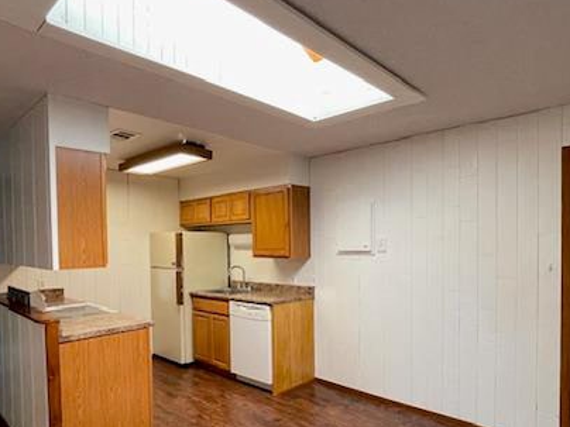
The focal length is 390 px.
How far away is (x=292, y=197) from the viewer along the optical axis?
4.10m

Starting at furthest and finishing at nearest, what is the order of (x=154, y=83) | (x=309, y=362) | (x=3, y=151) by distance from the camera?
(x=309, y=362) > (x=3, y=151) > (x=154, y=83)

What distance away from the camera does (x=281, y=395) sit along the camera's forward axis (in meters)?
3.70

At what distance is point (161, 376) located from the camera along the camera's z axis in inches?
169

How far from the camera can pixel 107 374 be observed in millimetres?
2573

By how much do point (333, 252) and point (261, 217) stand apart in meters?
0.90

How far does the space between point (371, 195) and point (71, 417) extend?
114 inches

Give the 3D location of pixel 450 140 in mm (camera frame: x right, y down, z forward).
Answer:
(1334, -573, 3179)

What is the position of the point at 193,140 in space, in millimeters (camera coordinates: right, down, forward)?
(-823, -649, 3734)

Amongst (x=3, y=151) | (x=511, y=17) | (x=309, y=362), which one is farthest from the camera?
(x=309, y=362)

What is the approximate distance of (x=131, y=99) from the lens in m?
2.50

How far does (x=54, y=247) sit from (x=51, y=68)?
1.00m

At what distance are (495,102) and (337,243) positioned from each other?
6.29 ft

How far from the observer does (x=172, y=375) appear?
4340 millimetres

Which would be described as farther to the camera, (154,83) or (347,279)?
(347,279)

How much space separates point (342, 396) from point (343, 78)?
284 cm

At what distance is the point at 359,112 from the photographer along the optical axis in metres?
2.74

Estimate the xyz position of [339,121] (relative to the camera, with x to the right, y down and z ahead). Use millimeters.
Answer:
(408, -661, 2980)

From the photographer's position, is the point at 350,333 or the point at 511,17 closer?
the point at 511,17

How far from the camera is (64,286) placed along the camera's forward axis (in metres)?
4.58

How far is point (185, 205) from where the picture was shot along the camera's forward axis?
5.49m

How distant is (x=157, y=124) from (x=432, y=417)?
10.7 ft

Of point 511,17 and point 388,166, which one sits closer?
point 511,17
